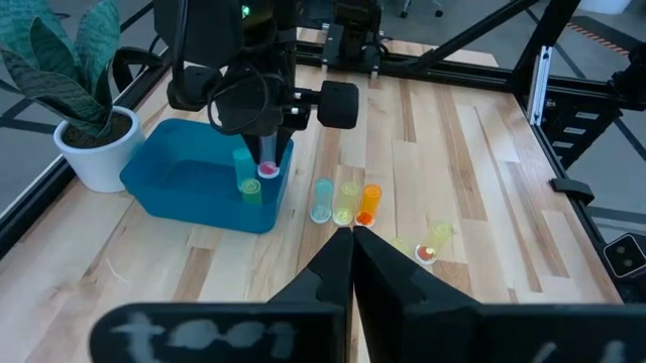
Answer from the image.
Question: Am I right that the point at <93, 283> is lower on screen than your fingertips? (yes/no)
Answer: Yes

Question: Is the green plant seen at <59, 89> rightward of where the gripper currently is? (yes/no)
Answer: No

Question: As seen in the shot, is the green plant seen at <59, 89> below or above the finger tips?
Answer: Above

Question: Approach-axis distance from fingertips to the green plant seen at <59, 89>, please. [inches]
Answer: 8.9

